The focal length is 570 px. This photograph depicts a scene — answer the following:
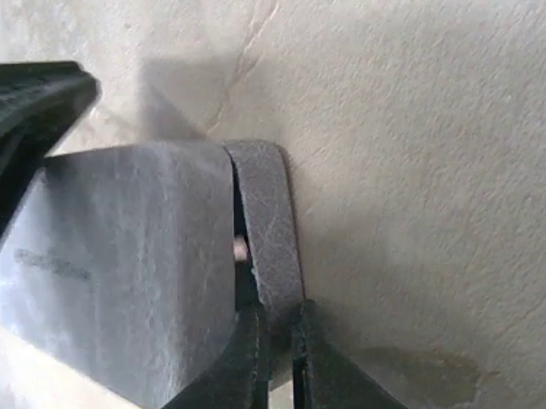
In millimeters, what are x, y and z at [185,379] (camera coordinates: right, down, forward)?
(-20, 40, 128)

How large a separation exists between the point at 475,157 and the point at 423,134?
12 millimetres

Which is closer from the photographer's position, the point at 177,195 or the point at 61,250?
the point at 177,195

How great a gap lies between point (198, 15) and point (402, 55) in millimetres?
73

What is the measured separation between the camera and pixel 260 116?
15.2cm

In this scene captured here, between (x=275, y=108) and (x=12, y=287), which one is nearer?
(x=275, y=108)

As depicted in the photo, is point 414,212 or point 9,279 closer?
point 414,212

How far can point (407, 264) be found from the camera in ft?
0.40

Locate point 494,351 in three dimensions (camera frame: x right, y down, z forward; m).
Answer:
(0.044, 0.029, 0.109)

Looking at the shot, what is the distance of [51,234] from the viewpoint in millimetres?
178

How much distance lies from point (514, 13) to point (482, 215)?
0.117 ft

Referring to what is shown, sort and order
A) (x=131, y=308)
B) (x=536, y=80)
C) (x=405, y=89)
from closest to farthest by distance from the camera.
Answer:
(x=536, y=80) → (x=405, y=89) → (x=131, y=308)

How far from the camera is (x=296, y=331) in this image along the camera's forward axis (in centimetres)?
12.6

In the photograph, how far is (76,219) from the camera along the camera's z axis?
16.4 centimetres

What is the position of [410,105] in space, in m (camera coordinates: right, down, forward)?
(0.028, -0.020, 0.115)

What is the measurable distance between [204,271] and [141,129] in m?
0.09

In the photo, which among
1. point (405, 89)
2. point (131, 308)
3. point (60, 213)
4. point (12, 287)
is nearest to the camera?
point (405, 89)

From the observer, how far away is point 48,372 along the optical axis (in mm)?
359

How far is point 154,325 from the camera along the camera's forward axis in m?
0.13

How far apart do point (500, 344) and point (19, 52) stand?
25.9cm

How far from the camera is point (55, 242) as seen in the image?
0.579 feet

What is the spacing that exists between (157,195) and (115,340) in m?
0.05

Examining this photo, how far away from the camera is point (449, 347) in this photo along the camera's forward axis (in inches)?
4.61
